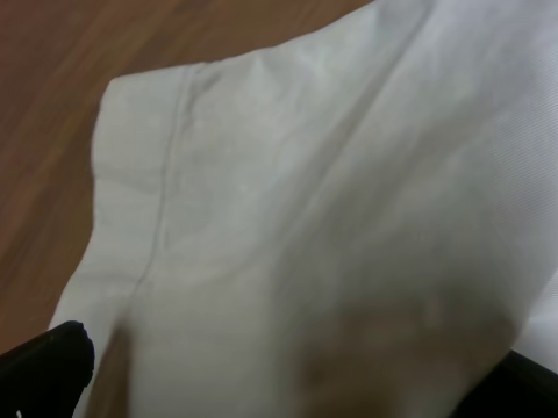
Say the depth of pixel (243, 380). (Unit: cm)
11.3 centimeters.
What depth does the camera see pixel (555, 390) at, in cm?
6.4 centimeters.
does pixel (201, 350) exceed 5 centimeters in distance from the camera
Yes.
